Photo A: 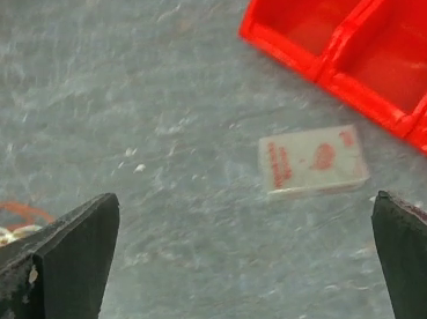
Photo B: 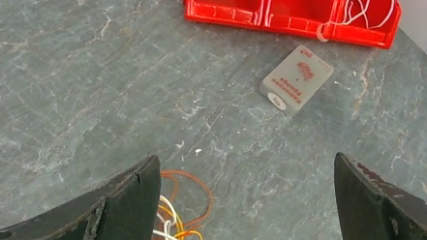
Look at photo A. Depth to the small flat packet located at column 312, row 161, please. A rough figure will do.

0.49 m.

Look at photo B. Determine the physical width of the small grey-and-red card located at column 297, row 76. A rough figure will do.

0.07 m.

